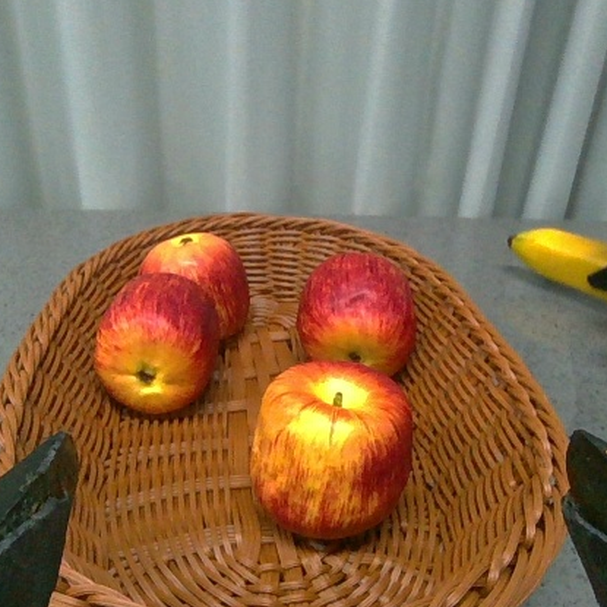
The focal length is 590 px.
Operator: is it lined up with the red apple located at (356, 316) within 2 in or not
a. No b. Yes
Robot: a. No
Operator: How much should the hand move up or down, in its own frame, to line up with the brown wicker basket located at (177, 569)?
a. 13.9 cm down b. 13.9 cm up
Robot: a. 13.9 cm down
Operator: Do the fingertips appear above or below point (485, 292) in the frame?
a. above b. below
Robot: b. below
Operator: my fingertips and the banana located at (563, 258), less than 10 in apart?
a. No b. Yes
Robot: a. No
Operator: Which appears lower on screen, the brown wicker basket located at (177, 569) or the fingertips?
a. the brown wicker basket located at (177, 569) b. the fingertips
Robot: a. the brown wicker basket located at (177, 569)
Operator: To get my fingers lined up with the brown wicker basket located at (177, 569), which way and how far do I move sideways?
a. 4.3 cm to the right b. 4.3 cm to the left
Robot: b. 4.3 cm to the left
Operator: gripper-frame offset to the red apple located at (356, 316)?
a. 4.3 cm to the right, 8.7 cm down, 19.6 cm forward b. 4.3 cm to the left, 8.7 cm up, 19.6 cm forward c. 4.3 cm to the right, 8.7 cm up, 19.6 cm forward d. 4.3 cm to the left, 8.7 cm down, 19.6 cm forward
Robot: a. 4.3 cm to the right, 8.7 cm down, 19.6 cm forward
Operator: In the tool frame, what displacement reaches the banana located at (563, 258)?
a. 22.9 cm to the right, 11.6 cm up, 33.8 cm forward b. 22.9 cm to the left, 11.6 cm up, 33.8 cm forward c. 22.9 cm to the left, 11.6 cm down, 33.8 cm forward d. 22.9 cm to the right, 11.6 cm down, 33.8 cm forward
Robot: d. 22.9 cm to the right, 11.6 cm down, 33.8 cm forward
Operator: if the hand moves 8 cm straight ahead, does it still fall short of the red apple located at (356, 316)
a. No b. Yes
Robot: b. Yes
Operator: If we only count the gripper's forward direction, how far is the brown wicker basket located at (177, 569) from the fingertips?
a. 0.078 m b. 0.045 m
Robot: a. 0.078 m
